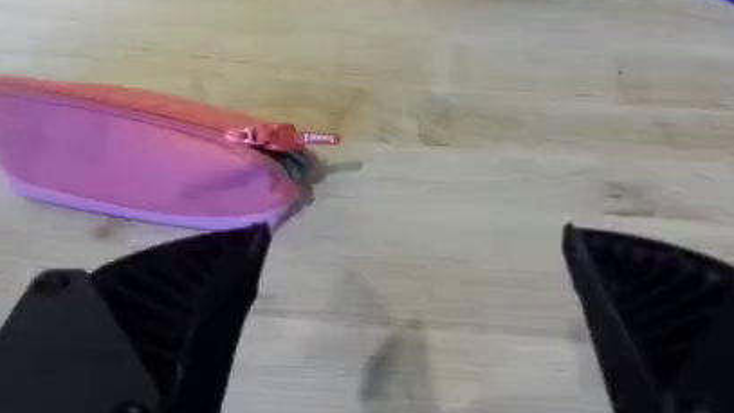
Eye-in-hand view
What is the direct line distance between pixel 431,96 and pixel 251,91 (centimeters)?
14.2cm
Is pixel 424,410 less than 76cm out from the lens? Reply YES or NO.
YES
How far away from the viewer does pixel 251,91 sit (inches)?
20.6in
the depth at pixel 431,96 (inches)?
20.1in
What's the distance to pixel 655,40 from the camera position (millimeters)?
512mm
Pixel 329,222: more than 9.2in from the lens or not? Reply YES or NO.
YES
